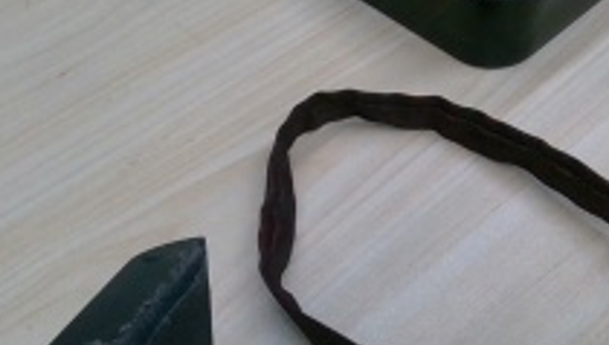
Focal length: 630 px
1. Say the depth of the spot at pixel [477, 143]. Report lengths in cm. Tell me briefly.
Estimated at 20.2 centimeters.
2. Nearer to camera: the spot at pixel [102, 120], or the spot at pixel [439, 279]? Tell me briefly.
That's the spot at pixel [439, 279].
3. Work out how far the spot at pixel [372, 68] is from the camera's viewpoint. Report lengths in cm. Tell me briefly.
Its depth is about 23.2 centimeters.
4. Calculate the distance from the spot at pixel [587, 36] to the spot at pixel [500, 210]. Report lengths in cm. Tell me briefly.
About 8.5 centimeters apart.
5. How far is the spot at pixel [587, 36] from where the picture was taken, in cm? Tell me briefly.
It's 22.8 centimeters away.
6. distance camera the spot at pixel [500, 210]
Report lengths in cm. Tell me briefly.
Its depth is about 18.7 centimeters.
